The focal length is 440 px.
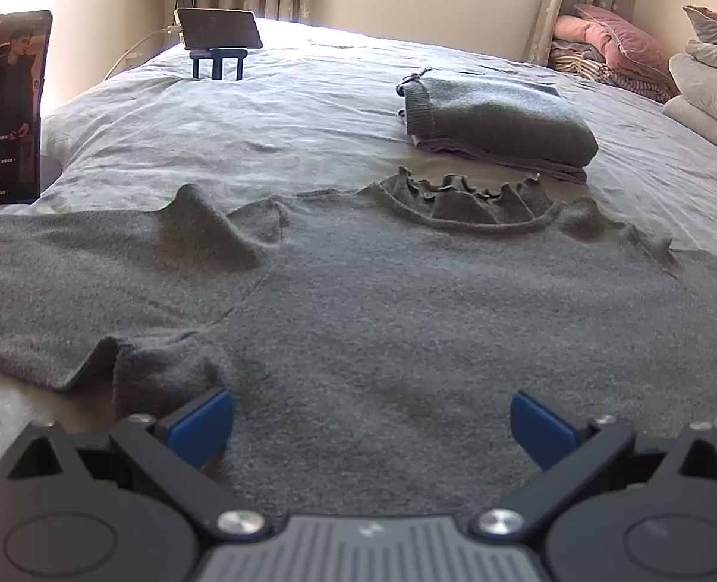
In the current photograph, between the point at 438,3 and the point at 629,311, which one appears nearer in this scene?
the point at 629,311

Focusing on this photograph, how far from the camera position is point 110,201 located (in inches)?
10.44

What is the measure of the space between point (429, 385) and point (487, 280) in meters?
0.09

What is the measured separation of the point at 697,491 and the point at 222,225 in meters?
0.23

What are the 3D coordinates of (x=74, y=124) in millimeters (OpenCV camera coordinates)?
(-304, -176, 379)

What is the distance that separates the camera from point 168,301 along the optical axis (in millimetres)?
195

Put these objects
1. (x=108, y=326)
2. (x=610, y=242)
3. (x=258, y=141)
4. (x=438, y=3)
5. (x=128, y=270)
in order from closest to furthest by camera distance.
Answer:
(x=108, y=326)
(x=128, y=270)
(x=610, y=242)
(x=258, y=141)
(x=438, y=3)

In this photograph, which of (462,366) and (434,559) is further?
(462,366)

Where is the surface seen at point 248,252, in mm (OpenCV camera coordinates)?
(-57, -20, 224)

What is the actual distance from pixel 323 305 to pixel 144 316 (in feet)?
0.28

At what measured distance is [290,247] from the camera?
0.786 ft

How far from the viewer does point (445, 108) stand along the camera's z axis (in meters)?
0.38

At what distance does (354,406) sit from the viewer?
6.49 inches

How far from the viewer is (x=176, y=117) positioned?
1.326ft

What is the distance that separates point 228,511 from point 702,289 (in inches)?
13.85

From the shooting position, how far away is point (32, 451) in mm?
71

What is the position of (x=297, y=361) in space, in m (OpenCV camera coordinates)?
(-0.025, 0.029, 0.178)

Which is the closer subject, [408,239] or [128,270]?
[128,270]

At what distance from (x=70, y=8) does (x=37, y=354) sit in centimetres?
167.8

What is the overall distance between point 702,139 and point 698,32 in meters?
0.48

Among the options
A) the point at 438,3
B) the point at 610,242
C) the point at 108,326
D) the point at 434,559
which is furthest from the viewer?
the point at 438,3

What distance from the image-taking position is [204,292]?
0.667 ft

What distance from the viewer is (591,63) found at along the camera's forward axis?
1749 millimetres
